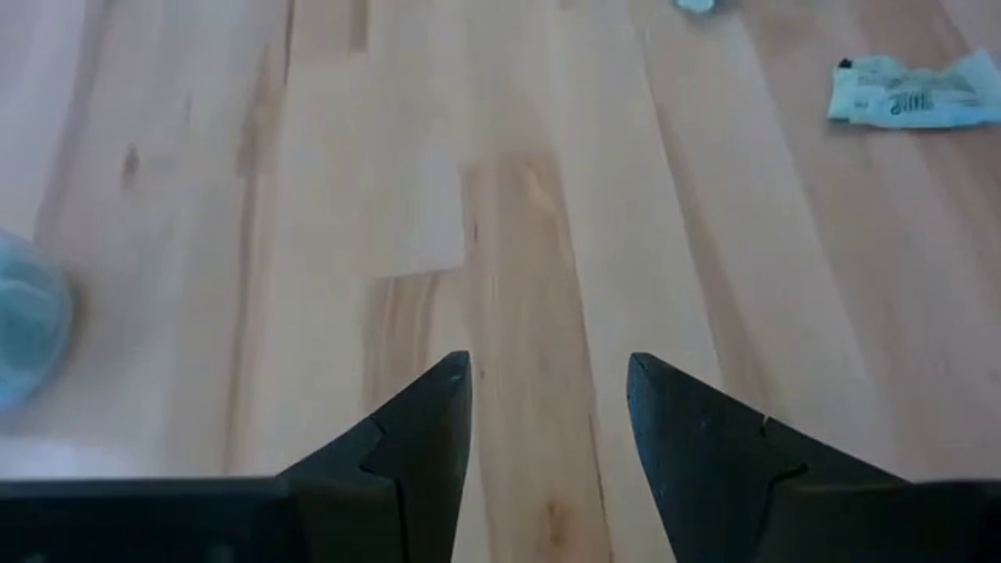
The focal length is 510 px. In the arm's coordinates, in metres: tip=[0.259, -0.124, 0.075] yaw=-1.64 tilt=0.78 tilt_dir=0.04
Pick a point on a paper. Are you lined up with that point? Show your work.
Paper: pixel (887, 96)
Going straight down, the gripper lands at: (556, 428)
Gap right in the image ≈ 0.132 m
Gap up in the image ≈ 0.119 m
Image right, in the arm's axes = (cos(yaw), sin(yaw)) = (cos(-1.64), sin(-1.64)) = (-0.069, -0.998)
Image up, in the arm's axes = (-sin(yaw), cos(yaw)) = (0.998, -0.069)
Move = gap right × image right + gap up × image up = 0.132 × (-0.069, -0.998) + 0.119 × (0.998, -0.069) = (0.110, -0.140) m
Target = tip + move = (0.259, -0.124) + (0.110, -0.140) = (0.369, -0.264) m
Length of the move = √(0.110² + (-0.140)²) = 0.178 m
Lined up (within 0.02 m)? 0.178 ≥ 0.02, so no
